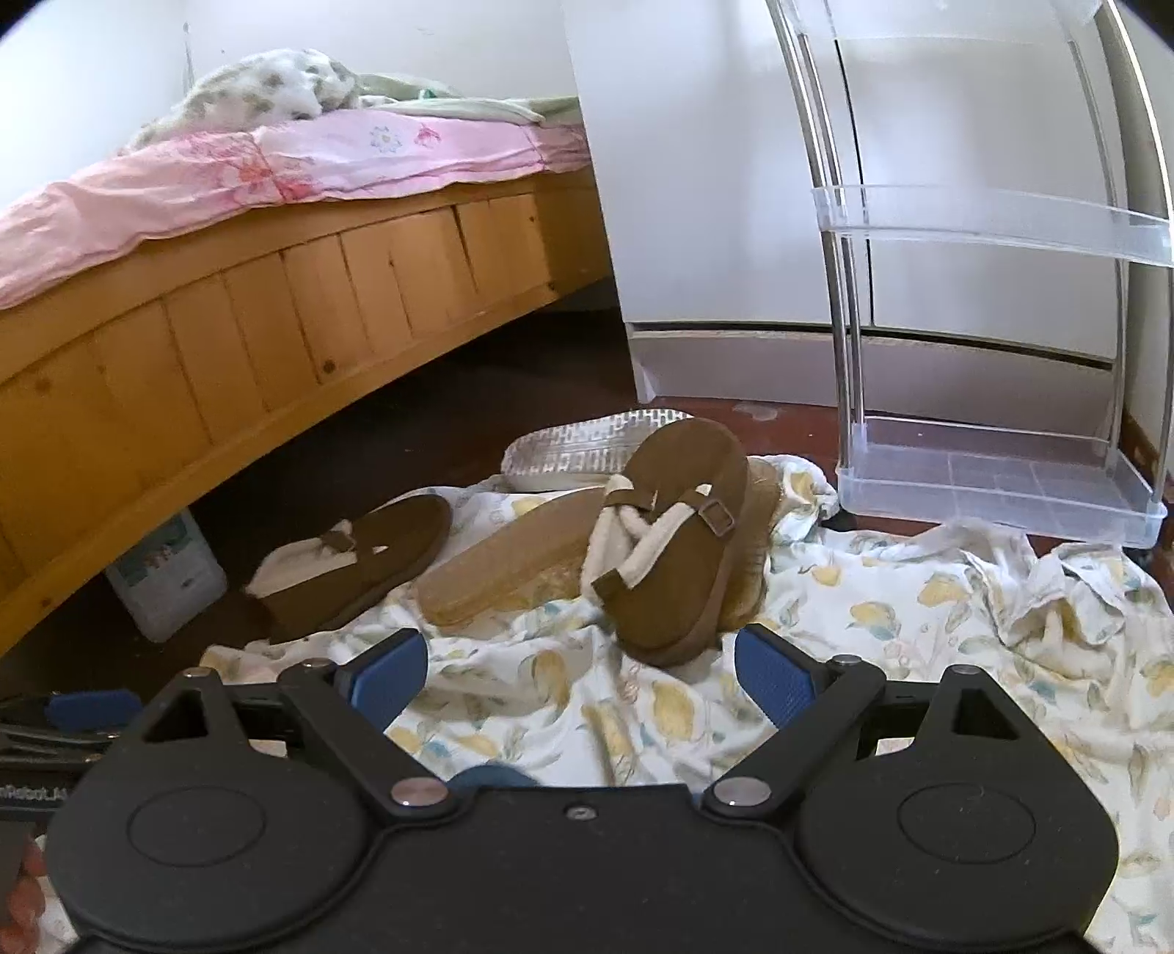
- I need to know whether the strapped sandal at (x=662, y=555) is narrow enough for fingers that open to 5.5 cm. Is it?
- No.
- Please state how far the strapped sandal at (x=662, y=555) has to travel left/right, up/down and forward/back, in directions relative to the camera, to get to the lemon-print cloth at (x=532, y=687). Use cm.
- 8.9 cm to the left, 9.0 cm down, 1.4 cm back.
